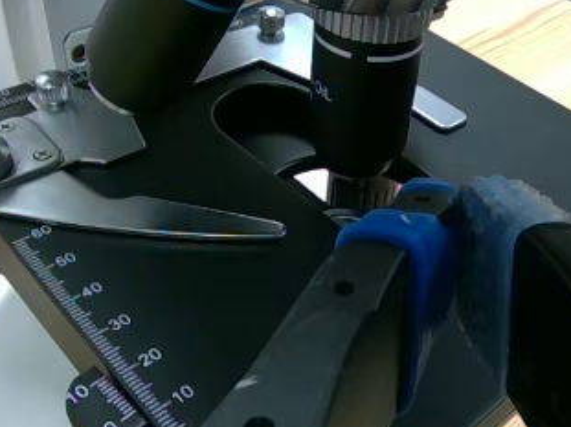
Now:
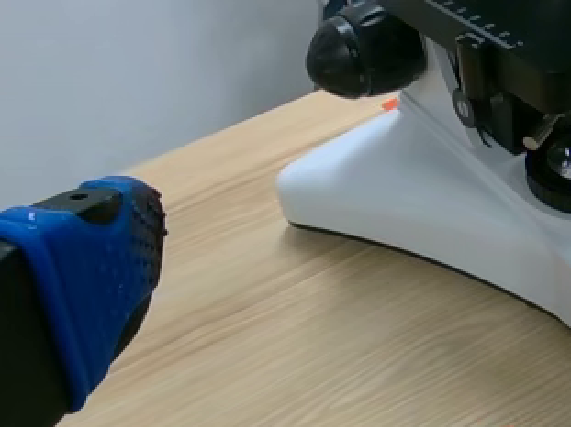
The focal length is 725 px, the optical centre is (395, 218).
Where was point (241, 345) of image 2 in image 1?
out of view
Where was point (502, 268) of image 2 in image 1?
out of view
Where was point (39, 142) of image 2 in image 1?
out of view
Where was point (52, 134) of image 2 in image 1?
out of view
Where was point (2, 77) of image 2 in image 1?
out of view
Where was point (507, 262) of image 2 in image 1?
out of view
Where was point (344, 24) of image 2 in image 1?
out of view
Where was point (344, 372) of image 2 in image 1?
out of view
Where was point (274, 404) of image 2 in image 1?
out of view
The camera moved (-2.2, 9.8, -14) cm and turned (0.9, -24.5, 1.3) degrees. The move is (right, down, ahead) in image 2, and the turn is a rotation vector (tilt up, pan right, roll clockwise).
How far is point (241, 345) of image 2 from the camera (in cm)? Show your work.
Same point in image 1: out of view, so can't triangulate
Estimated depth ≈ 42.4 cm
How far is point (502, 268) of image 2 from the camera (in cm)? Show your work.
Same point in image 1: out of view, so can't triangulate
Estimated depth ≈ 38.9 cm
